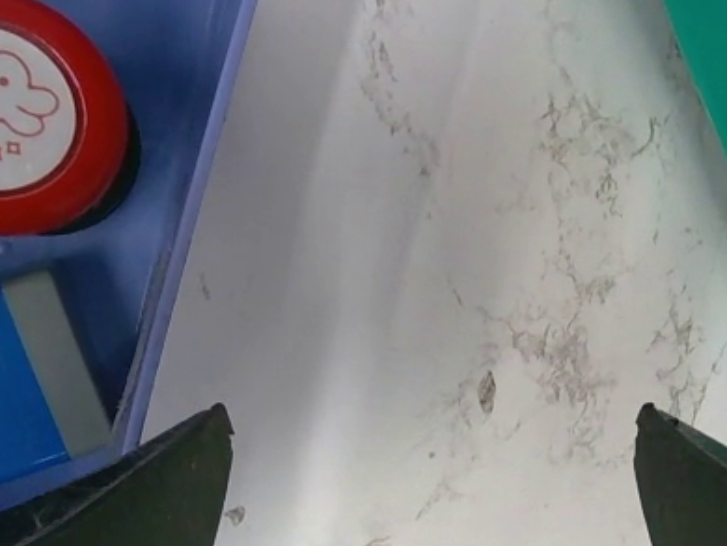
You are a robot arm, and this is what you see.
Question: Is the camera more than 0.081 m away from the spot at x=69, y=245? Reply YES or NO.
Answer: YES

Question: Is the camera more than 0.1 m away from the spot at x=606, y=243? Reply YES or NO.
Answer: YES

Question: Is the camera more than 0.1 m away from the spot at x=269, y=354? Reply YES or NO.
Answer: YES

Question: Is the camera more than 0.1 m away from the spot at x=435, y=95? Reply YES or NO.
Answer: YES

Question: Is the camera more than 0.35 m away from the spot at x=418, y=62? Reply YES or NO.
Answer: NO

